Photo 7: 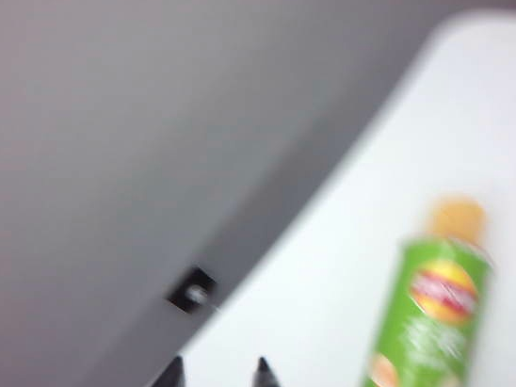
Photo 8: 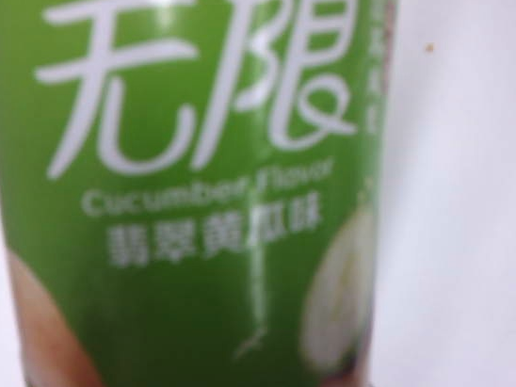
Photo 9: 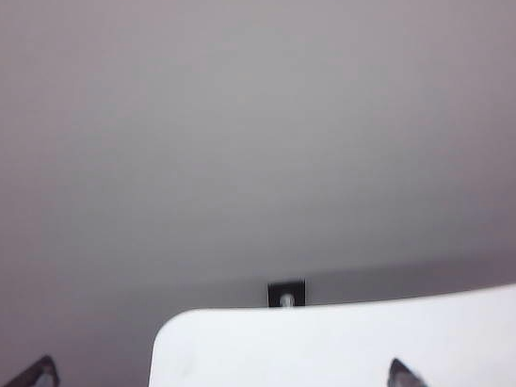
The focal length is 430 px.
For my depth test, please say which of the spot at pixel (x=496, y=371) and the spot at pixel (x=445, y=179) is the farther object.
the spot at pixel (x=445, y=179)
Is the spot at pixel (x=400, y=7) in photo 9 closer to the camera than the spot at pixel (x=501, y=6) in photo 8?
no
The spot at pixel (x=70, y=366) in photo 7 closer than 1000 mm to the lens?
yes
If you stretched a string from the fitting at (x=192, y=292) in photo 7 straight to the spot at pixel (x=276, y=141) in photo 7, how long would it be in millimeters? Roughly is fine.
356 mm
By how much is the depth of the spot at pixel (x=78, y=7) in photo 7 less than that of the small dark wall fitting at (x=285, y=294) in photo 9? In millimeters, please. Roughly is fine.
407 mm
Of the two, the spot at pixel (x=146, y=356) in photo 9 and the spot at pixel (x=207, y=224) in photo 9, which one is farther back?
the spot at pixel (x=146, y=356) in photo 9
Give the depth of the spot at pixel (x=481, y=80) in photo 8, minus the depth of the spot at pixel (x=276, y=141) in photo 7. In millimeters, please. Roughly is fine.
-714 mm
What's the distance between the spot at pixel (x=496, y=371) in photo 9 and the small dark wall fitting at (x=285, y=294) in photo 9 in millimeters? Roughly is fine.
571 mm
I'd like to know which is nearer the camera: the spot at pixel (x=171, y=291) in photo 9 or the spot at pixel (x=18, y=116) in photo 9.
the spot at pixel (x=18, y=116) in photo 9
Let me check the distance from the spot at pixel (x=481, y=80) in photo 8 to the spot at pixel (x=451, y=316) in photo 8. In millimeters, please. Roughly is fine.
99 mm
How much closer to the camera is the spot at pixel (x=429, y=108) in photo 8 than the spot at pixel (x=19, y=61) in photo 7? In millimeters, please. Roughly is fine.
379 mm
